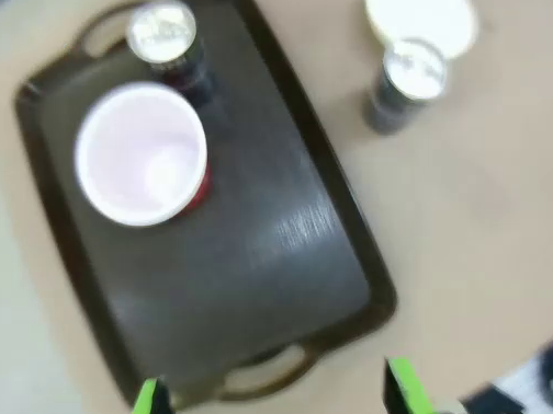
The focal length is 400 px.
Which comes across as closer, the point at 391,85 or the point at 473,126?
the point at 391,85

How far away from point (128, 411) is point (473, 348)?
375mm

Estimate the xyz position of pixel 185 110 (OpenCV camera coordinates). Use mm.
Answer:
(-63, -69, 270)

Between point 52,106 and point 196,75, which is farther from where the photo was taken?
point 52,106

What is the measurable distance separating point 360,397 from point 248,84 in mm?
334

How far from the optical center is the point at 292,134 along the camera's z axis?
1.249 ft

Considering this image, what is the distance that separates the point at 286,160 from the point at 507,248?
9.95 inches

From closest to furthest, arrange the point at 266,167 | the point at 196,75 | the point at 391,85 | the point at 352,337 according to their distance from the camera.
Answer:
the point at 391,85, the point at 196,75, the point at 352,337, the point at 266,167

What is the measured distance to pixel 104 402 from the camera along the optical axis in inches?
14.49

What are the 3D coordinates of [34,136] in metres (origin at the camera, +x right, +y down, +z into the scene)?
(-0.260, -0.080, 0.371)

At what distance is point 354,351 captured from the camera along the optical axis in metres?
0.370

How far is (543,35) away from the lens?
0.394 meters

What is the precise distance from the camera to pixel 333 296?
1.223 feet

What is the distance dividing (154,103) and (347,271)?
9.07 inches

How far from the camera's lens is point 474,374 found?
36.7 centimetres

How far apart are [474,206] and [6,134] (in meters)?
0.527

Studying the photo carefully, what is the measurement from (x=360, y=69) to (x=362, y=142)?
7.9 cm

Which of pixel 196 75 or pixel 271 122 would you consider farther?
pixel 271 122

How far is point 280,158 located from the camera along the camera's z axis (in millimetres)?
379

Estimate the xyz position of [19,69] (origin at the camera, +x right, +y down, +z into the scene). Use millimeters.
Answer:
(-306, -170, 389)

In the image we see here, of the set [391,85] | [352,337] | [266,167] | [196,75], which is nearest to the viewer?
[391,85]

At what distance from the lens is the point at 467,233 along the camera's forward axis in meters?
0.377

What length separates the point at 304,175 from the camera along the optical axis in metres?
0.378
